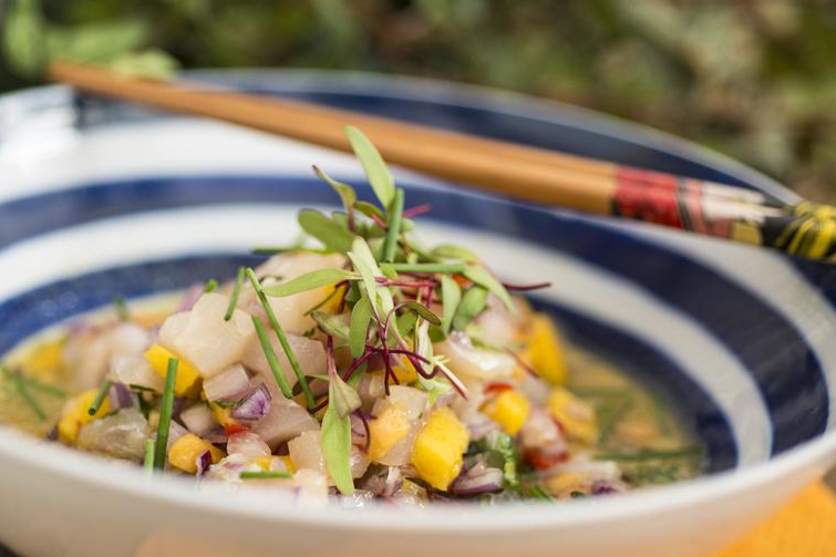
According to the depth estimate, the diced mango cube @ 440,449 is 32.4cm from the camera.
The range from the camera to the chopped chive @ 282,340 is 32.2cm.
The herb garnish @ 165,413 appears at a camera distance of 32.4cm.
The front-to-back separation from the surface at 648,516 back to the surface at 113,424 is 7.2cm.
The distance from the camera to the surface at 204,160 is 46.5cm.
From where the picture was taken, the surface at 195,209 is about 45.7cm away.
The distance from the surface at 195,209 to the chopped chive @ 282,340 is 14.2cm.
